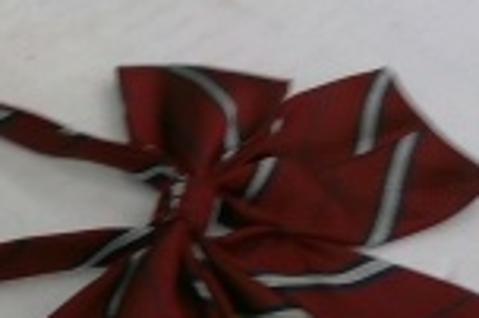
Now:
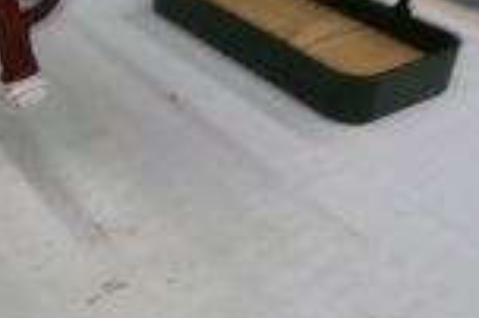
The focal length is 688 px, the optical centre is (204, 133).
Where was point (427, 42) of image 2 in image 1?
out of view
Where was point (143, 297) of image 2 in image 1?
out of view
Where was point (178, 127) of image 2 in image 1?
out of view
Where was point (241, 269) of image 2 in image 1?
[108, 42]
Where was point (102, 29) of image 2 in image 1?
out of view
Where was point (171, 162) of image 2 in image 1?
out of view
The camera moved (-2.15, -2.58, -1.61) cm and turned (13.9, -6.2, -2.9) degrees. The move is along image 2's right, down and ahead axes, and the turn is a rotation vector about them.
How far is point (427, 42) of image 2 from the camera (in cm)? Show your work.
Match in image 1: out of view, so can't triangulate
Depth by eye ≈ 41.4 cm
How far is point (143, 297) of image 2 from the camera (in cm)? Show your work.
Match in image 1: out of view, so can't triangulate
Depth by eye ≈ 25.0 cm
